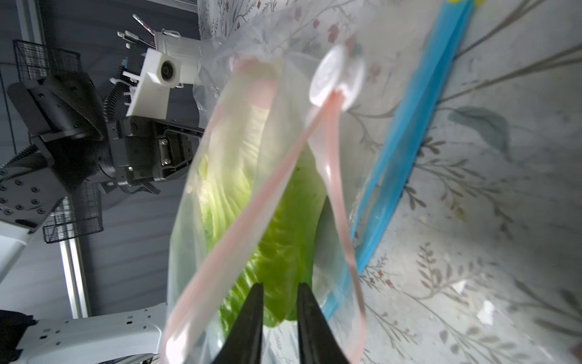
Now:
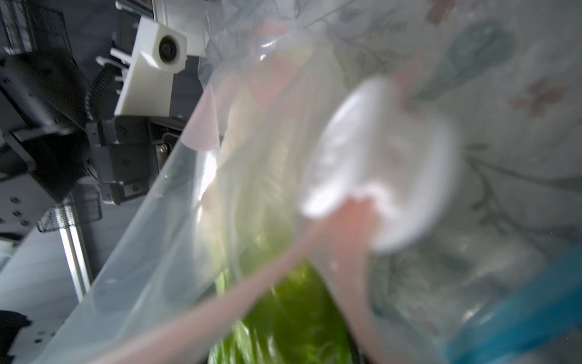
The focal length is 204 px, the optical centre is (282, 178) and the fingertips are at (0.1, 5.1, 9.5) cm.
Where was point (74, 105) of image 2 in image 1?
[93, 112]
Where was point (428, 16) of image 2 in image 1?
[329, 38]
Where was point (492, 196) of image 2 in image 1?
[366, 132]
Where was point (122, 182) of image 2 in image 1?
[132, 168]
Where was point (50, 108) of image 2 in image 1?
[73, 115]
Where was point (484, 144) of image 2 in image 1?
[360, 104]
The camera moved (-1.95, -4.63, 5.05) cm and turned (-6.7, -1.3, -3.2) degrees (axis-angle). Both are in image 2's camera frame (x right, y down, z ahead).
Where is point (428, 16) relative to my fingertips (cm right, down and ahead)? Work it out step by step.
Match in image 1: (329, 38)
Lens distortion: small
Without the rotation = (329, 38) rotated by (6.7, 1.3, 3.2) degrees = (348, 2)
Parallax in x = 348 − 428 = -80 px
Pixels from centre = 348 − 282 = 66 px
Depth = (focal length × move right − pixels from centre × move ahead) / parallax = (204 × (-1.95) − 66 × 5.05) / (-80) = (-397.8 − 333.3) / (-80) = -731.1 / (-80) = 9.1 cm
Right of the camera ≈ 6.6 cm
Down from the camera ≈ -6.8 cm
From the fingertips = (right, down, depth) − fingertips = (6.6, -6.8, 9.1) − (0.1, 5.1, 9.5) = (6.5, -11.9, -0.4) cm
Would closing now pinch that exact spot? no
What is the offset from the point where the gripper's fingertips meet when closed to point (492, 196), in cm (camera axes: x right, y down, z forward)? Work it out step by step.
Match in image 1: (366, 132)
Lens distortion: small
Without the rotation = (366, 132) rotated by (6.7, 1.3, 3.2) degrees = (378, 111)
Parallax in x = 378 − 492 = -114 px
Pixels from centre = 378 − 282 = 96 px
Depth = (focal length × move right − pixels from centre × move ahead) / parallax = (204 × (-1.95) − 96 × 5.05) / (-114) = (-397.8 − 484.8) / (-114) = -882.6 / (-114) = 7.7 cm
Right of the camera = (x − centre x) × depth / focal length = (492 − 282) × 7.7 / 204 = 7.9 cm
Down from the camera = (y − centre y) × depth / focal length = (196 − 178) × 7.7 / 204 = 0.7 cm
From the fingertips = (right, down, depth) − fingertips = (7.9, 0.7, 7.7) − (0.1, 5.1, 9.5) = (7.8, -4.4, -1.8) cm
Would closing now pinch that exact spot? no
